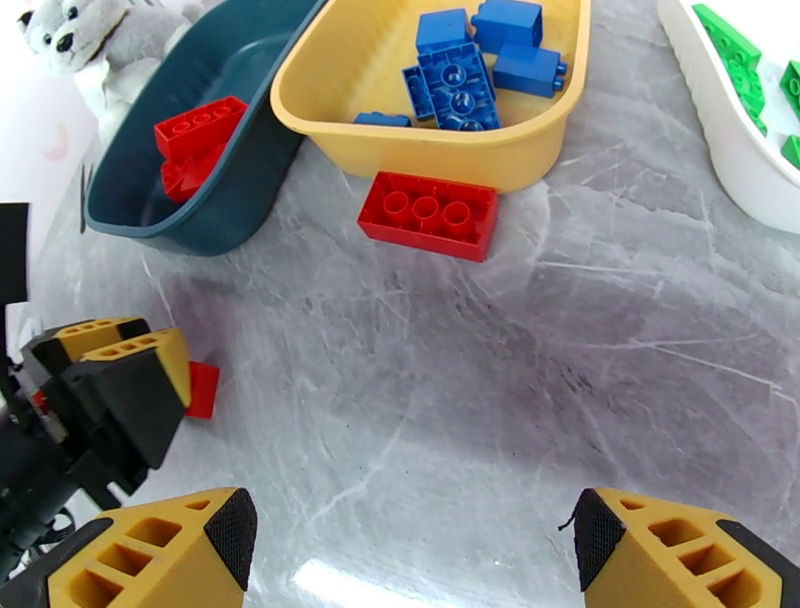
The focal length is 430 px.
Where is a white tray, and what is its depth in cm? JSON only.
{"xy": [729, 138], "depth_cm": 15.0}
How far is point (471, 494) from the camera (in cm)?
17.7
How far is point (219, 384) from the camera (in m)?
0.23
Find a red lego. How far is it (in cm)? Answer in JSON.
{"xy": [437, 216], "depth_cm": 20.0}
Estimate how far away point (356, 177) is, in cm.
24.5
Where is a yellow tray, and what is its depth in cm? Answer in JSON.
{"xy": [340, 72], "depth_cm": 24.4}
